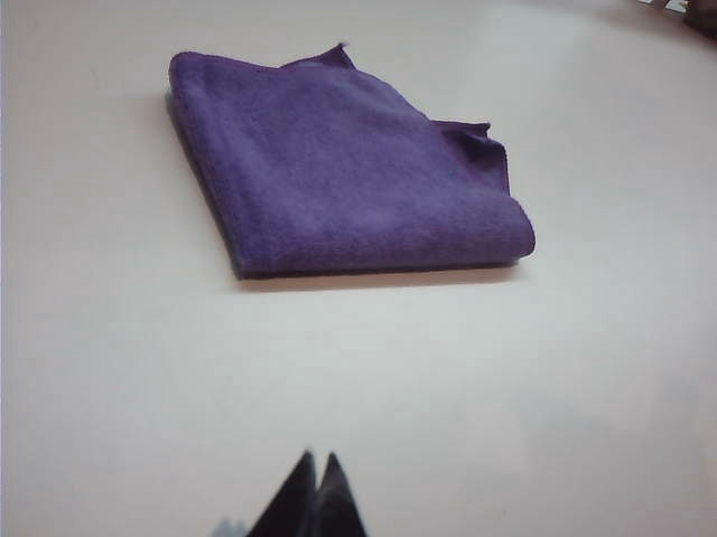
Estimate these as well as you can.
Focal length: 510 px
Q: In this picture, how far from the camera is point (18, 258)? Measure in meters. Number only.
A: 0.202
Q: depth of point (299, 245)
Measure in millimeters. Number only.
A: 229
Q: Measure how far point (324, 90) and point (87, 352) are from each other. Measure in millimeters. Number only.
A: 199
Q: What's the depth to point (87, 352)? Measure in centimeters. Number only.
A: 18.6
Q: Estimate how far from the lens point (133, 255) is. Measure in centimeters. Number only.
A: 21.9
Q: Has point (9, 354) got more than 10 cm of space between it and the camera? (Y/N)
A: Y
